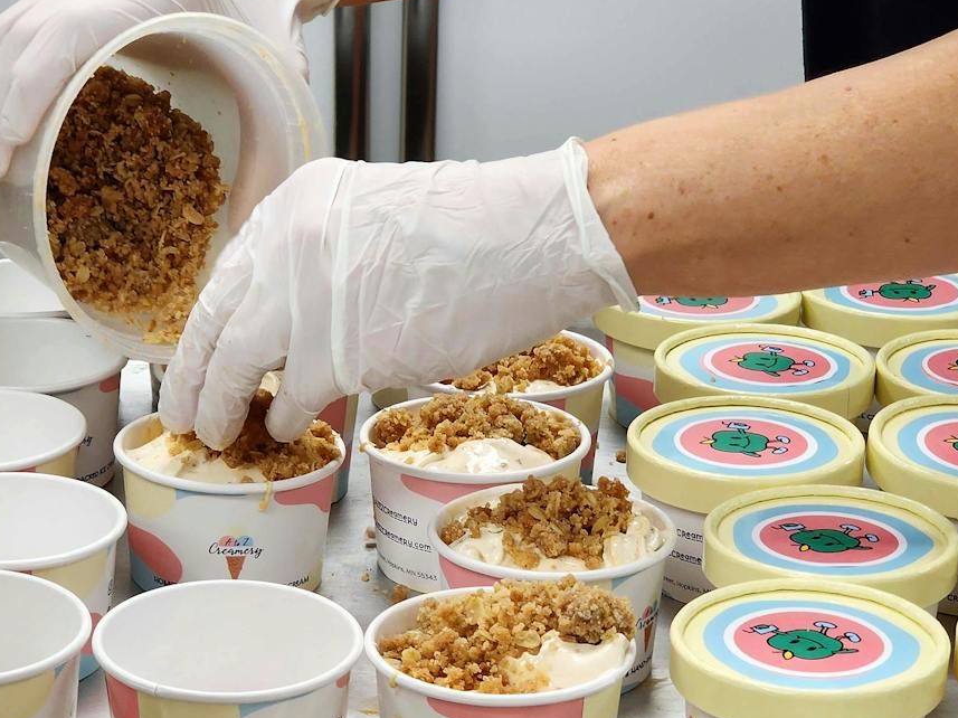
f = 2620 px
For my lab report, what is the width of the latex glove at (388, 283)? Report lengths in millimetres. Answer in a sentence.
The physical width of the latex glove at (388, 283) comes out to 88 mm.

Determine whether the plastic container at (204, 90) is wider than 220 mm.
No

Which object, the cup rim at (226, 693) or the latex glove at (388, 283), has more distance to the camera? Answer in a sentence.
Between the latex glove at (388, 283) and the cup rim at (226, 693), the one that lies farther from the camera is the latex glove.

